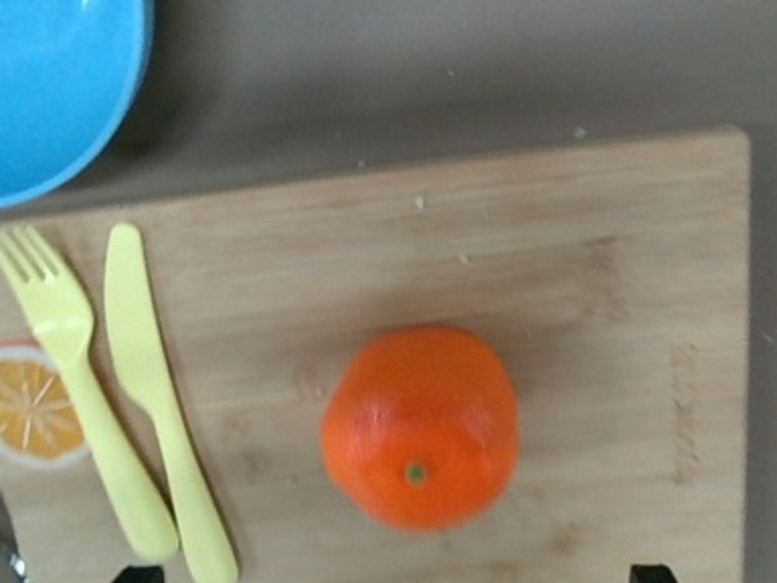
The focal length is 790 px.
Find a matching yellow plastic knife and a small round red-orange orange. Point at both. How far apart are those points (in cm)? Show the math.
Matching yellow plastic knife: at (166, 405), depth ≈ 32.2 cm
Small round red-orange orange: at (419, 426), depth ≈ 26.6 cm
Gap in the image plane ≈ 10.6 cm
Depth gap = 32.2 - 26.6 = 5.6 cm
Straight-line distance = sqrt(gap in the image plane^2 + depth gap^2) = sqrt(10.6^2 + 5.6^2) = 12.0 cm
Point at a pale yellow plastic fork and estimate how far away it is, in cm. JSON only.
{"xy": [75, 389], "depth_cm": 31.5}
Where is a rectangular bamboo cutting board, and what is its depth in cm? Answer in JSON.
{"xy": [606, 298], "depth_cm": 31.0}
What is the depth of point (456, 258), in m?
0.304
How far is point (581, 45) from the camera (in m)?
0.288
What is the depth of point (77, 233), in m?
0.299
